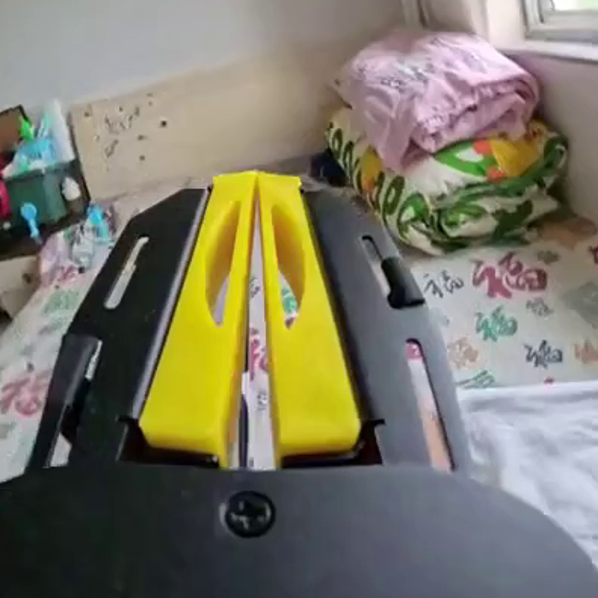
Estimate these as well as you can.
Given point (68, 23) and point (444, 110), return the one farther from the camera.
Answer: point (68, 23)
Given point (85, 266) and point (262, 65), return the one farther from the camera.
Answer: point (262, 65)
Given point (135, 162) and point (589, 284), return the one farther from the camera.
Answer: point (135, 162)
